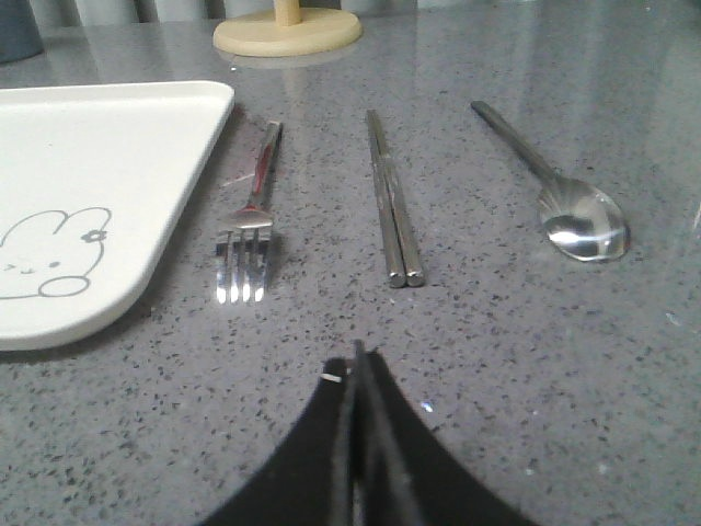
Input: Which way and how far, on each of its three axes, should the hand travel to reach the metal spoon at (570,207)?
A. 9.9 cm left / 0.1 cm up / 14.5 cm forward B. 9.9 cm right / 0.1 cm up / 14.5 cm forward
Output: B. 9.9 cm right / 0.1 cm up / 14.5 cm forward
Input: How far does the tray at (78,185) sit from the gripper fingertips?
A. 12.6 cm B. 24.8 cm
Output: B. 24.8 cm
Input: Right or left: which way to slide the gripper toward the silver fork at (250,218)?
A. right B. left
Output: B. left
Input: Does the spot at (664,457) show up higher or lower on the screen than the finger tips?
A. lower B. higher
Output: A. lower
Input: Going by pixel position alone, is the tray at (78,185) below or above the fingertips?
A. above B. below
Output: A. above
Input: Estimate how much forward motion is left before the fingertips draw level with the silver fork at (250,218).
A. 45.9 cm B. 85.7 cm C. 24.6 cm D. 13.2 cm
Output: D. 13.2 cm
